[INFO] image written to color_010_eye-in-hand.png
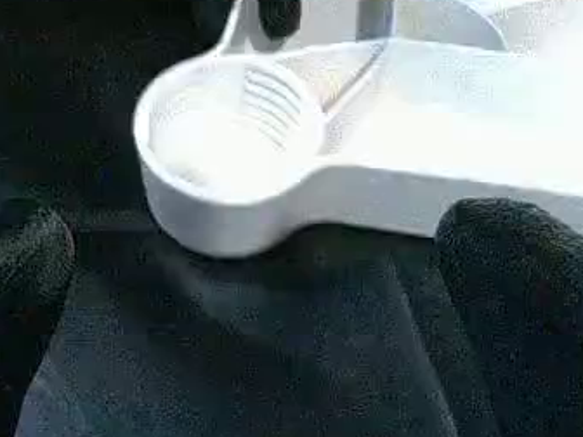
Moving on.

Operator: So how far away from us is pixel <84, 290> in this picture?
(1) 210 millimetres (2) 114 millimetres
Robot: 1
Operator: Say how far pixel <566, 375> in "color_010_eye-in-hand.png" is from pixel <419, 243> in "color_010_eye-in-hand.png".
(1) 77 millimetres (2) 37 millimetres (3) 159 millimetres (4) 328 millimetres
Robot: 3
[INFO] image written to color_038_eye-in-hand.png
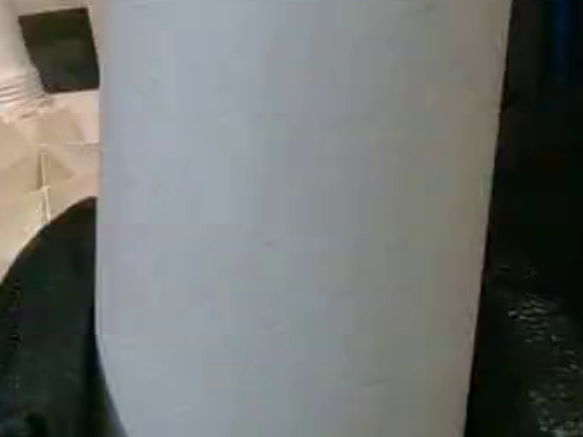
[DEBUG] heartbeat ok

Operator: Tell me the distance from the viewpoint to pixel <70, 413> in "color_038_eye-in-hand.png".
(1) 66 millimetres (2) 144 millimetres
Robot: 1
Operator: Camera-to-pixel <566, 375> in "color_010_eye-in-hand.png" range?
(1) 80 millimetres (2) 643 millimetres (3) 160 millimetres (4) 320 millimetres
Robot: 1
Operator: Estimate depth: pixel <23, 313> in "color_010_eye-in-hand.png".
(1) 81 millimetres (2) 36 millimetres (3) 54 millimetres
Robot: 1
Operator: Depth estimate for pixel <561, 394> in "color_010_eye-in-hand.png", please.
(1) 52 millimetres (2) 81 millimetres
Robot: 2
